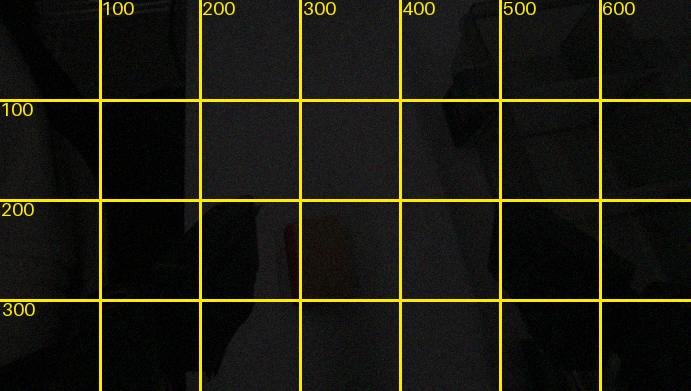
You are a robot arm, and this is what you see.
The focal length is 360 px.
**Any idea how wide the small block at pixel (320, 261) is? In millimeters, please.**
27

